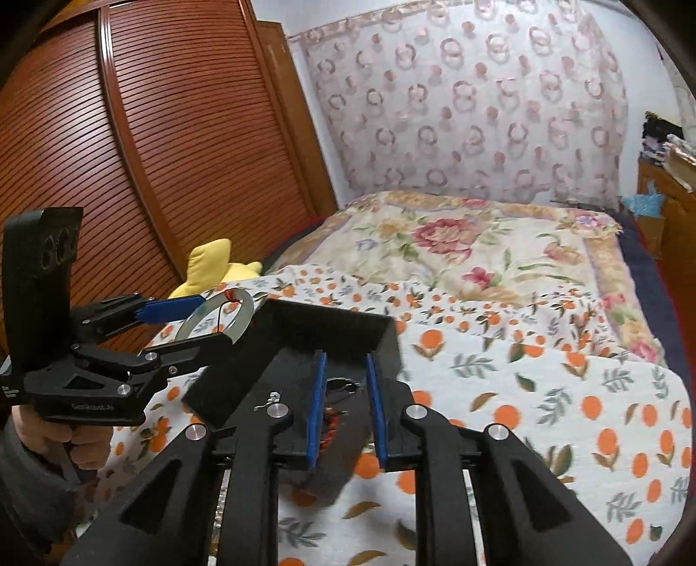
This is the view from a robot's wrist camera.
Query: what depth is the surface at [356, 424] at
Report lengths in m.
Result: Its depth is about 0.15 metres.
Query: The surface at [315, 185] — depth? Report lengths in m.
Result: Roughly 1.29 metres.
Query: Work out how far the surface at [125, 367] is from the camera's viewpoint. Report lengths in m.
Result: Close to 0.09 metres.
